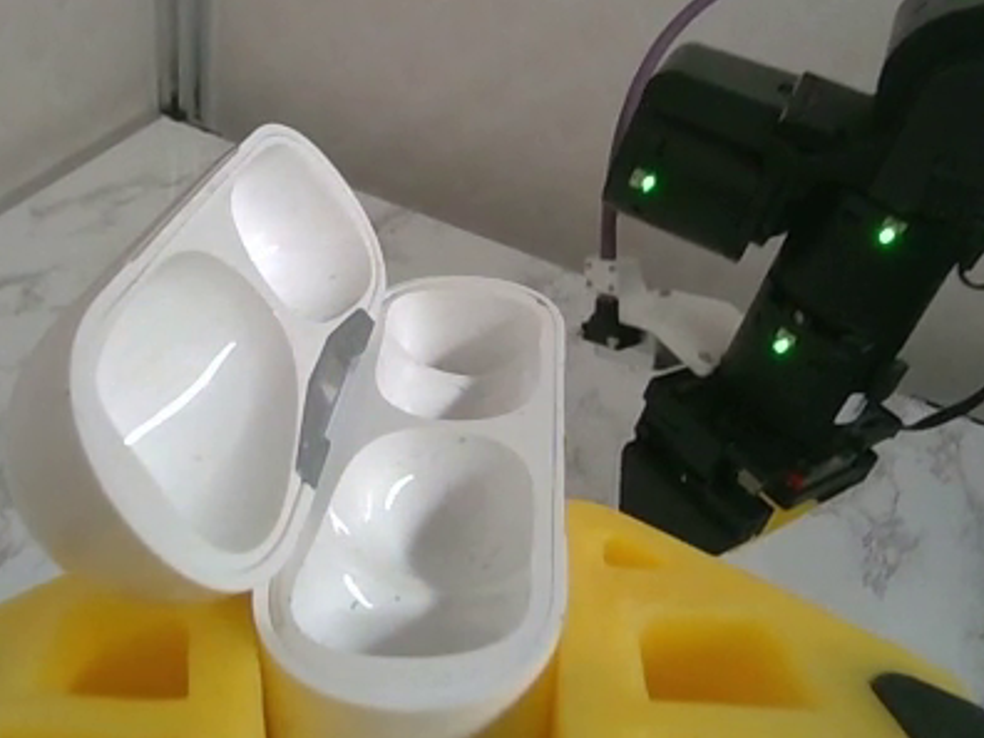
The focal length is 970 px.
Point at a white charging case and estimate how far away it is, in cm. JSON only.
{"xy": [252, 421], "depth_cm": 7.7}
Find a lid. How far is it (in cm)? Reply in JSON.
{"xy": [175, 401], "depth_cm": 7.0}
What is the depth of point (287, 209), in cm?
9.8
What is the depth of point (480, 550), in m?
0.074
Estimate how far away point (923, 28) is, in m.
0.294
